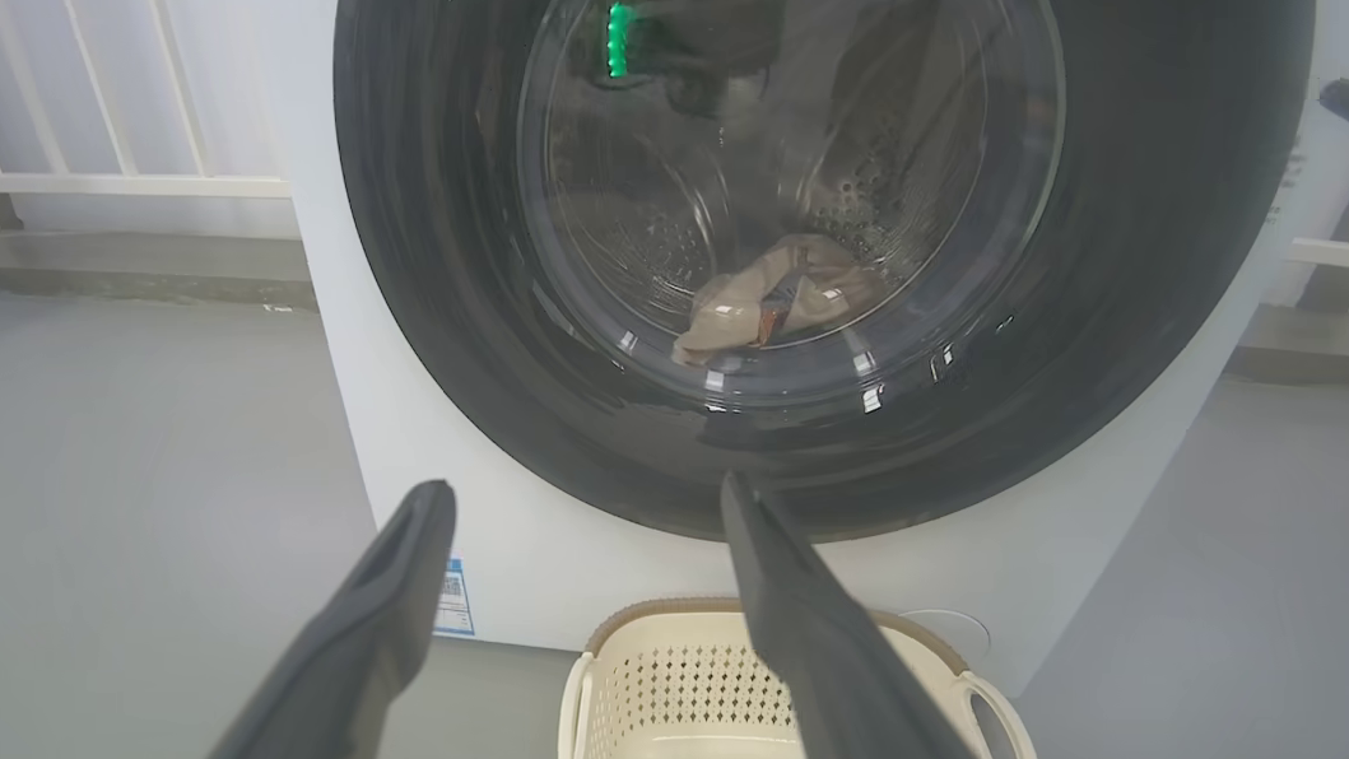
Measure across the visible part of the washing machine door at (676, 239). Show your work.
True size: about 47.3 cm
Edges: (361, 239), (1251, 239)
Size in the image = 1251 - 361 = 890 px
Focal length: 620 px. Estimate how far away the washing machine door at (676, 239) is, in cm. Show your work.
Depth = focal length * true size / size in the image = 620 * 47.3 / 890 = 33.0 cm
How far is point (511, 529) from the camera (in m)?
0.518
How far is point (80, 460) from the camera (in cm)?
88.3
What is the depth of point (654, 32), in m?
0.332
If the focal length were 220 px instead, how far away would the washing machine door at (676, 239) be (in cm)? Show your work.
Depth = focal length * true size / size in the image = 220 * 47.3 / 890 = 11.7 cm
